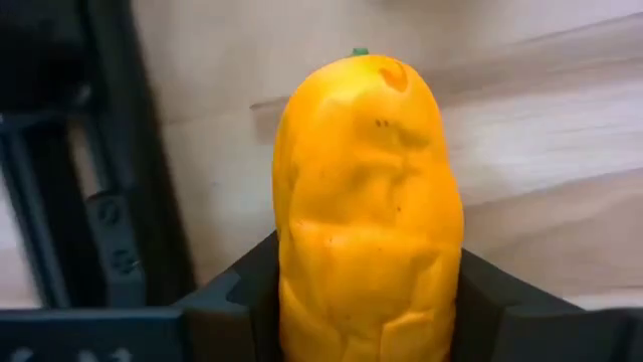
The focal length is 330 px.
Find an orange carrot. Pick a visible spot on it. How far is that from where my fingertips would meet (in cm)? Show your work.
Where the fingertips would meet: at (354, 241), depth ≈ 11.0 cm
Orange carrot: at (368, 211), depth ≈ 7.0 cm
Ahead = object depth − fingertip depth = 7.0 − 11.0 = -4.0 cm
Right of the fingertips ≈ -0.1 cm
Down from the fingertips ≈ -1.3 cm
Straight-line distance = √(ahead² + right² + down²) = √((-4.0)² + (-0.1)² + (-1.3)²) = 4.2 cm
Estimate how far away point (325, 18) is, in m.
0.113
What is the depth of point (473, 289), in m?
0.068
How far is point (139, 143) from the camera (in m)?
0.128
